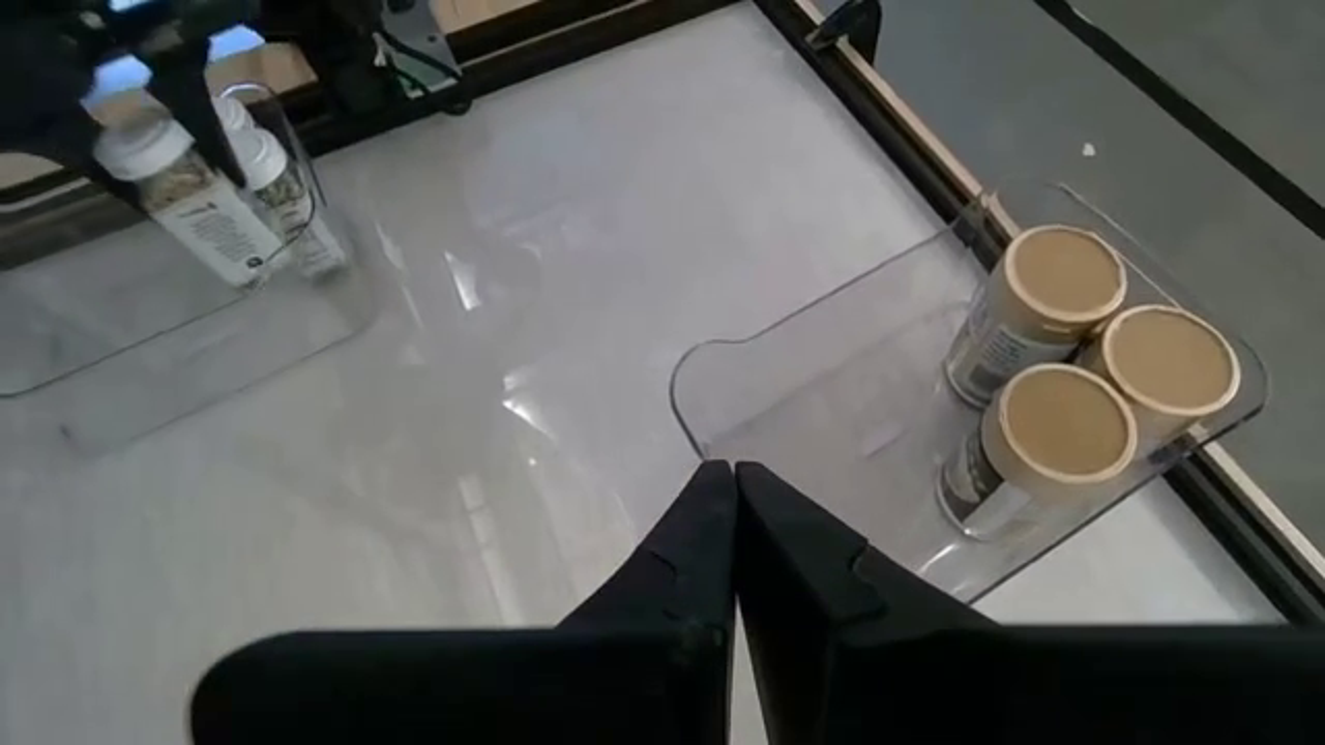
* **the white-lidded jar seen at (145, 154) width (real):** 44mm
